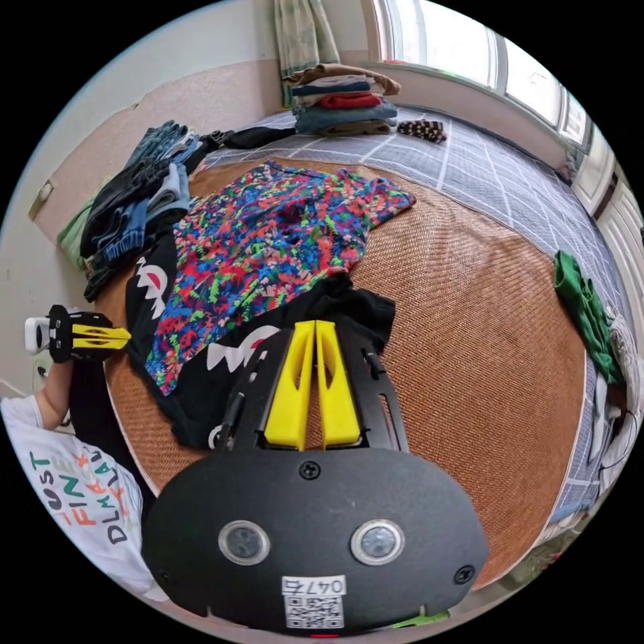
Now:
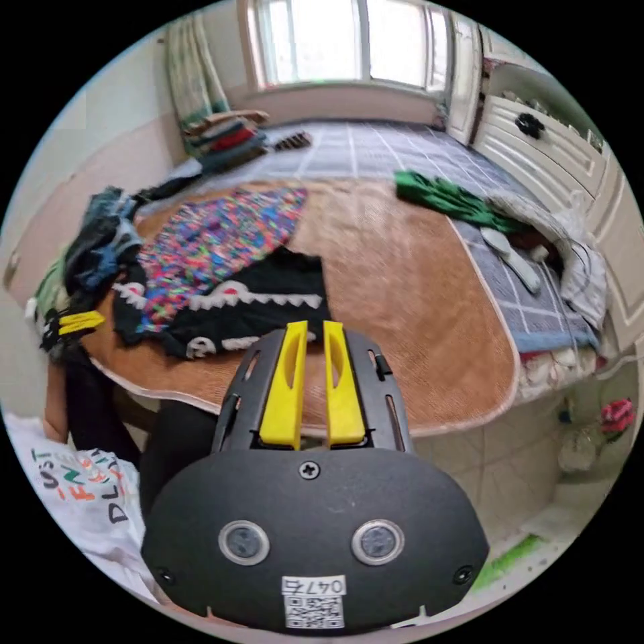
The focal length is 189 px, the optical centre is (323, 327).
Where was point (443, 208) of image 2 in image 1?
[587, 337]
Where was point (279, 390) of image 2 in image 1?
moved
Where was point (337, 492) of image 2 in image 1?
on the gripper
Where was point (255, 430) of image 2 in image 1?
on the gripper
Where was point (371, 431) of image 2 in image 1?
on the gripper
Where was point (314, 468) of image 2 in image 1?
on the gripper
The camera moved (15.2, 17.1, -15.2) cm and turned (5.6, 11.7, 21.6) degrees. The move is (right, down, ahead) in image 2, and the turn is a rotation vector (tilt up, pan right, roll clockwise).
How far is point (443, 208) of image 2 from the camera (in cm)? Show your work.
Same point in image 1: (587, 337)
Lens distortion: too large to triangulate
Estimated depth: about 40.3 cm
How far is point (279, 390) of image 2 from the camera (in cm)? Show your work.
Same point in image 1: it moved, so can't triangulate
Estimated depth: about 7.5 cm
